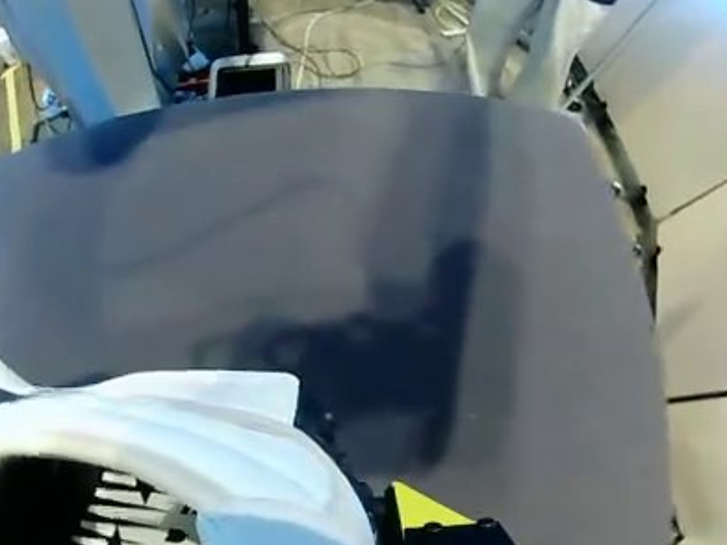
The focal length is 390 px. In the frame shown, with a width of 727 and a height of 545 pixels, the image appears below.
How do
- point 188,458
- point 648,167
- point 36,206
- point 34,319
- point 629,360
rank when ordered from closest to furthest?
point 188,458, point 34,319, point 36,206, point 629,360, point 648,167

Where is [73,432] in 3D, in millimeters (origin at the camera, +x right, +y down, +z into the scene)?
(-62, 31, 61)

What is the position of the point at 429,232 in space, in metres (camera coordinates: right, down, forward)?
(0.062, -0.038, 0.367)

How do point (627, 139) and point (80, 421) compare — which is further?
point (627, 139)

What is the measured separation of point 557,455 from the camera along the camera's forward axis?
312 millimetres

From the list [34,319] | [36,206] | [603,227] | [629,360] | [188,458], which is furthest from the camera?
[603,227]

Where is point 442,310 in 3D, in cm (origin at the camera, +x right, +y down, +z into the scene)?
(7.0, 3.3, 34.2)

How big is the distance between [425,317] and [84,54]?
2.338 ft

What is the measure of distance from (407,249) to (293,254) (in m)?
0.102

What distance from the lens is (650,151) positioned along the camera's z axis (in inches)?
54.04

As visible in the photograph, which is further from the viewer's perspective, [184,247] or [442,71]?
[442,71]

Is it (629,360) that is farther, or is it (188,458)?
(629,360)

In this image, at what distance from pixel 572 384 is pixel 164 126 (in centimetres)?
50.0

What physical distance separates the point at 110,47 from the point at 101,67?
0.141 feet

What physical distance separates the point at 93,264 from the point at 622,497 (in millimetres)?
592

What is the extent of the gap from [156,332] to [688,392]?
4.624 feet

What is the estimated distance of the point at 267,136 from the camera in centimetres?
37.7

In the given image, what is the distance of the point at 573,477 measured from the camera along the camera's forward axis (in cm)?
30.6

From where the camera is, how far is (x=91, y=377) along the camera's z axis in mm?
269

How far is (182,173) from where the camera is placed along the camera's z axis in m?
0.348

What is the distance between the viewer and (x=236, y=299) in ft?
1.032

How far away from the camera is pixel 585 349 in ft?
1.168

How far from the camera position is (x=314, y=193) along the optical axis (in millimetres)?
361
